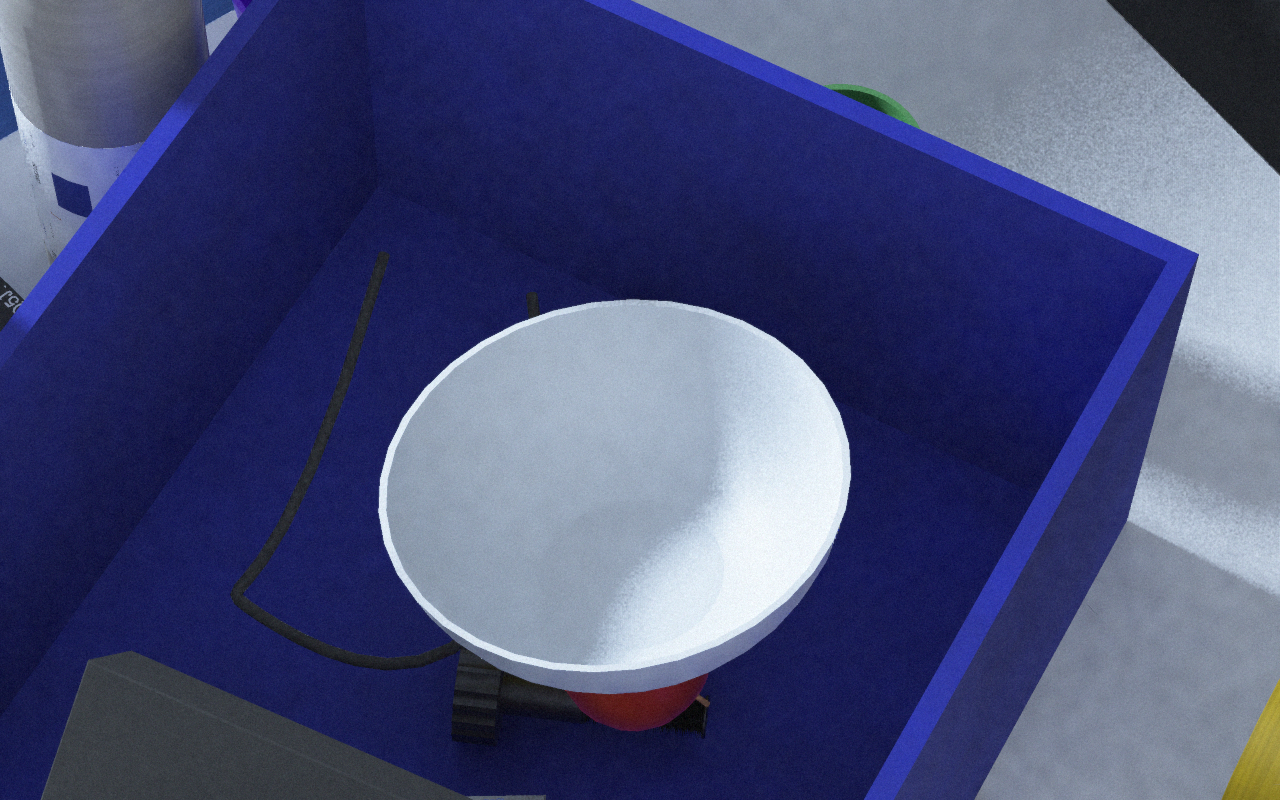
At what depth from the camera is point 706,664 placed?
1.37 meters

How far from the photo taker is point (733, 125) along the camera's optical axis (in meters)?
1.54

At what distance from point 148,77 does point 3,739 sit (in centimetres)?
29.8

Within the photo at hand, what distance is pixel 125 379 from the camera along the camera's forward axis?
60.81 inches

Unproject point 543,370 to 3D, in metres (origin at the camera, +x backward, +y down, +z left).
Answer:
(-1.482, -0.012, 0.040)

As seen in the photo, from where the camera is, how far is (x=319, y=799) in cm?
131.0

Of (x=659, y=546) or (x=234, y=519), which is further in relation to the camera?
(x=234, y=519)

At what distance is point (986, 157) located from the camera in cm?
175.0

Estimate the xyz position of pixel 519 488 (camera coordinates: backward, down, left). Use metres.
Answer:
(-1.483, 0.036, 0.049)

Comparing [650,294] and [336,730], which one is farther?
[650,294]

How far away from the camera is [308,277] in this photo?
1.70 m

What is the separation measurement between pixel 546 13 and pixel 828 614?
29.8 centimetres

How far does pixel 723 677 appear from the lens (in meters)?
1.60

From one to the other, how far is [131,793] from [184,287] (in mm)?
300

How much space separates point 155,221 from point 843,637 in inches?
14.18

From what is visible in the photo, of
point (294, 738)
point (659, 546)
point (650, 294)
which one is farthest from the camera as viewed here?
point (650, 294)

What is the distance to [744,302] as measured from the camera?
1646 millimetres
